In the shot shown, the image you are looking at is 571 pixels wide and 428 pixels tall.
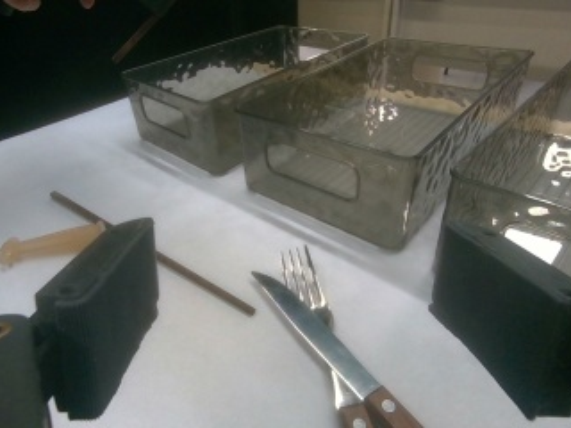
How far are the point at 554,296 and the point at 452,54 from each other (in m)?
0.43

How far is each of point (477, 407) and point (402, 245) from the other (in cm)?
11.3

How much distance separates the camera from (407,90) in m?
0.48

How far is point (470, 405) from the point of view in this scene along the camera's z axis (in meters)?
0.19

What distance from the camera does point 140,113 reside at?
42.0 cm

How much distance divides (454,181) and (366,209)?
0.07 metres

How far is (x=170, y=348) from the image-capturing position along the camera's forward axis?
222 mm

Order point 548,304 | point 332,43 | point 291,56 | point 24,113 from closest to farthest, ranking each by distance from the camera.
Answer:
point 548,304, point 332,43, point 291,56, point 24,113

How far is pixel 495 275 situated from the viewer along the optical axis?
8.0cm

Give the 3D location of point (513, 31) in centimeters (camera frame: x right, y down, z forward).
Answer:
(75.2, -60.7, 133.0)

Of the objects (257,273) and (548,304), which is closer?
(548,304)

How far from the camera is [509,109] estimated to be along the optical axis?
1.305 ft

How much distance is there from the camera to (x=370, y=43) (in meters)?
0.48

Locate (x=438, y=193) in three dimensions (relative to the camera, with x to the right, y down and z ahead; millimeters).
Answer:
(114, -15, 299)

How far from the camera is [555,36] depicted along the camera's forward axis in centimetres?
126.9

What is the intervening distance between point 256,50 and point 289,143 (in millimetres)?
317

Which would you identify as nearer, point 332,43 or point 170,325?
point 170,325

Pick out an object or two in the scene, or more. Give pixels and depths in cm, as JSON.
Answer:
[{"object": "fork", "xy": [307, 271], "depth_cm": 26.9}, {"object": "knife", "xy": [320, 339], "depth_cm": 21.5}]
